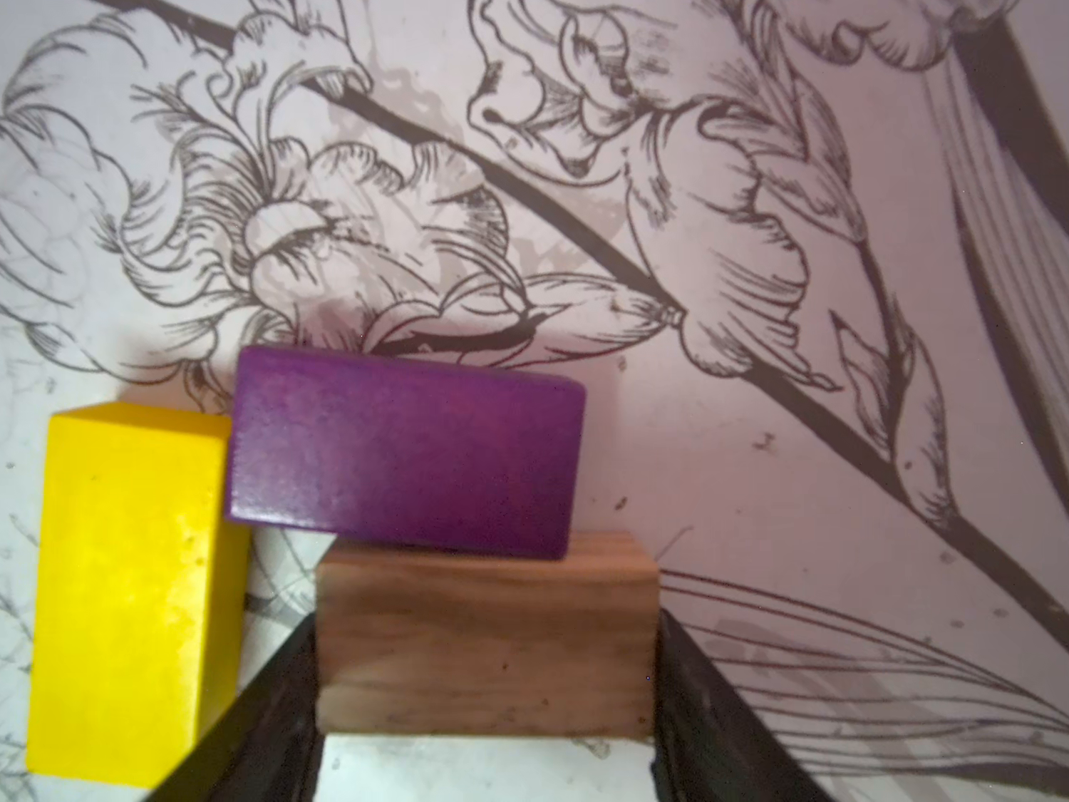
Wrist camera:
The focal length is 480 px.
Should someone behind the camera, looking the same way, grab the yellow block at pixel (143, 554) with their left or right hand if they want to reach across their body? right
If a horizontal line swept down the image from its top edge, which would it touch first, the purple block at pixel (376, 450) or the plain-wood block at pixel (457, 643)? the purple block
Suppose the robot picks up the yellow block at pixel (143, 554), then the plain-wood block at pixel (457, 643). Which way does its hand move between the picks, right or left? right
